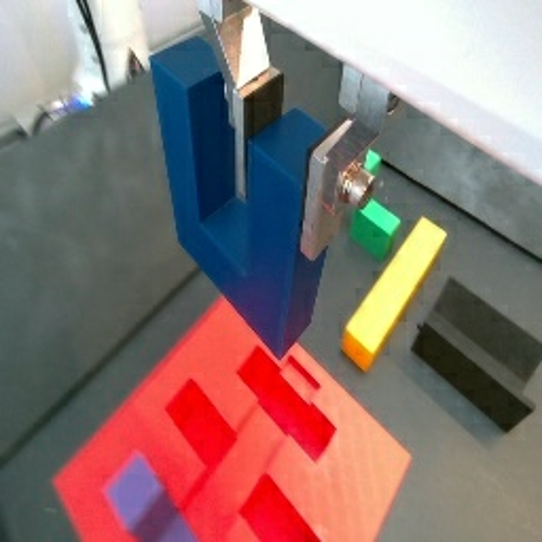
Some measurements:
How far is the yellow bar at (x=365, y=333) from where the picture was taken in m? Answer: 0.388
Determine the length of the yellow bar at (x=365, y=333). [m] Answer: 0.203
